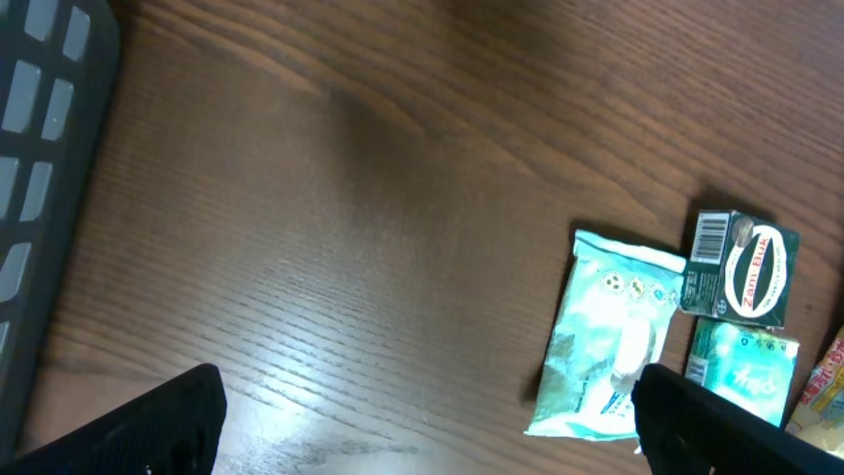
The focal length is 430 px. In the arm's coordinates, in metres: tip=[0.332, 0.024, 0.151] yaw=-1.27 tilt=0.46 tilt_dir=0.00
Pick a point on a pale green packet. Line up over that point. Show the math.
Pale green packet: pixel (625, 283)
Where the gripper would land: (383, 289)
Gap right in the picture ≈ 0.136 m
Gap up in the picture ≈ 0.007 m
Picture right, in the arm's axes = (cos(yaw), sin(yaw)) = (cos(-1.27), sin(-1.27)) = (0.296, -0.955)
Picture up, in the arm's axes = (-sin(yaw), cos(yaw)) = (0.955, 0.296)
Move = gap right × picture right + gap up × picture up = 0.136 × (0.296, -0.955) + 0.007 × (0.955, 0.296) = (0.047, -0.128) m
Target = tip + move = (0.332, 0.024) + (0.047, -0.128) = (0.379, -0.104) m
Length of the move = √(0.047² + (-0.128)²) = 0.136 m
Lined up before moving (within 0.02 m)? 0.136 ≥ 0.02, so no
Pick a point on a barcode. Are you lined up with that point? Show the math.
Barcode: pixel (710, 235)
Where the gripper would land: (383, 289)
Gap right in the picture ≈ 0.196 m
Gap up in the picture ≈ 0.034 m
Picture right, in the arm's axes = (cos(yaw), sin(yaw)) = (cos(-1.27), sin(-1.27)) = (0.296, -0.955)
Picture up, in the arm's axes = (-sin(yaw), cos(yaw)) = (0.955, 0.296)
Move = gap right × picture right + gap up × picture up = 0.196 × (0.296, -0.955) + 0.034 × (0.955, 0.296) = (0.090, -0.177) m
Target = tip + move = (0.332, 0.024) + (0.090, -0.177) = (0.422, -0.153) m
Length of the move = √(0.090² + (-0.177)²) = 0.199 m
Lined up (within 0.02 m)? 0.199 ≥ 0.02, so no
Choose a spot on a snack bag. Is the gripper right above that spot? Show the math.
Snack bag: pixel (815, 424)
Where the gripper would land: (383, 289)
Gap right in the picture ≈ 0.287 m
Gap up in the picture ≈ -0.090 m
Picture right, in the arm's axes = (cos(yaw), sin(yaw)) = (cos(-1.27), sin(-1.27)) = (0.296, -0.955)
Picture up, in the arm's axes = (-sin(yaw), cos(yaw)) = (0.955, 0.296)
Move = gap right × picture right + gap up × picture up = 0.287 × (0.296, -0.955) + (-0.090) × (0.955, 0.296) = (-0.001, -0.301) m
Target = tip + move = (0.332, 0.024) + (-0.001, -0.301) = (0.331, -0.277) m
Length of the move = √((-0.001)² + (-0.301)²) = 0.301 m
Lined up (within 0.02 m)? 0.301 ≥ 0.02, so no
